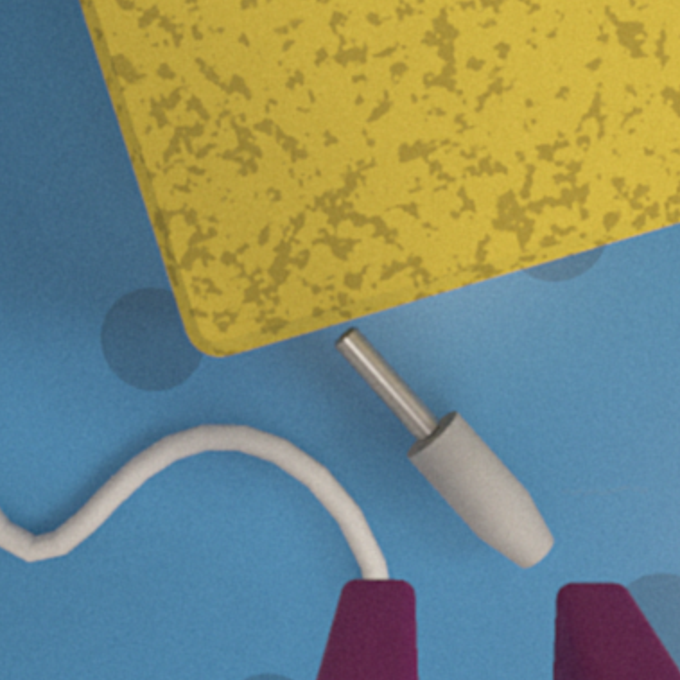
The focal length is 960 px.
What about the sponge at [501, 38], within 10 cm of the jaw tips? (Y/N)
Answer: Y
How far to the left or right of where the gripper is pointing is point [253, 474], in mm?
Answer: 29 left
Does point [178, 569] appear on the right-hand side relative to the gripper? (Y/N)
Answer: N
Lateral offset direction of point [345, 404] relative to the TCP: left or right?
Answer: left
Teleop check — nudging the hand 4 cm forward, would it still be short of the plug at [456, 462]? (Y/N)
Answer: N
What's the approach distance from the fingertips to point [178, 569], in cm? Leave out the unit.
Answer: 3.3
